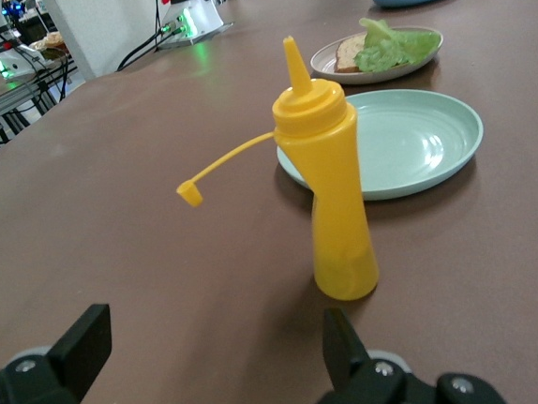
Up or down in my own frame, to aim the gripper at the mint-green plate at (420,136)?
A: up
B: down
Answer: A
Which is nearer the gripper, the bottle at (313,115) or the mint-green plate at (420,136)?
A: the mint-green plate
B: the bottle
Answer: B
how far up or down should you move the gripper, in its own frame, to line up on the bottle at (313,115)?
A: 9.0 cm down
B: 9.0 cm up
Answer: B
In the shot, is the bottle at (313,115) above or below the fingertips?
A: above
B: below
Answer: A
